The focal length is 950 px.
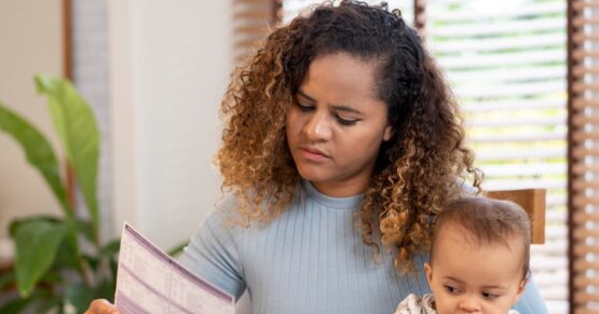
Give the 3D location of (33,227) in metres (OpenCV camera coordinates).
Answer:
(-0.92, 0.24, 3.27)

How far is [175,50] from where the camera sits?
3686 millimetres

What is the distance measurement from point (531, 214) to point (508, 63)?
159cm

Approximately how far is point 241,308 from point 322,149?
1.30 ft

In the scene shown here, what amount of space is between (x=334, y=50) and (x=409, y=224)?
1.17ft

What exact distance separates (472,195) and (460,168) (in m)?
0.09

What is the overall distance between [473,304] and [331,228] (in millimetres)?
403

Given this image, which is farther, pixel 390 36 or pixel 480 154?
pixel 480 154

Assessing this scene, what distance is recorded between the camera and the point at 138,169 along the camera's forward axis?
3.65 meters

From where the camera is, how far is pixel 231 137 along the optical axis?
1.96 meters

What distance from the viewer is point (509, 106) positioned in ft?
10.8

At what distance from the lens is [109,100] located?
12.3 ft

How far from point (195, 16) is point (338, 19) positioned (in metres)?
1.96

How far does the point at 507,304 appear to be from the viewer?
1.55 m

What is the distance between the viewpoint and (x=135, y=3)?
11.9 feet

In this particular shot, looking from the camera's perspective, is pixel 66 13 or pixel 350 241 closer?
pixel 350 241

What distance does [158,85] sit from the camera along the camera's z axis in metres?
3.69

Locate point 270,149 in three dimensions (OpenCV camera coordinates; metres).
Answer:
(-0.06, -0.01, 1.86)

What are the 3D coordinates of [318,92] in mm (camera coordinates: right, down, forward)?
(36, -119, 1749)

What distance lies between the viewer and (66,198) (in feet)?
11.5

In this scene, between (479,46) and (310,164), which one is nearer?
(310,164)
